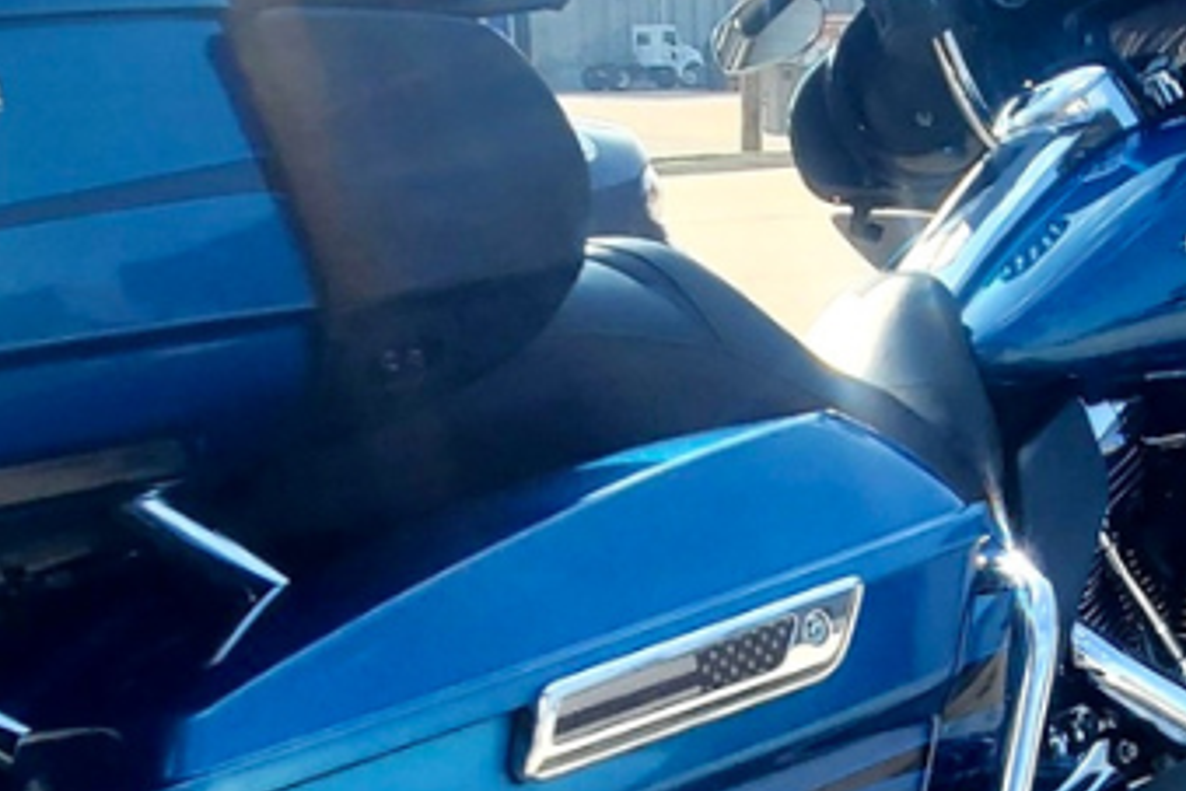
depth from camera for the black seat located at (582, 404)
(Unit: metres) 1.49m
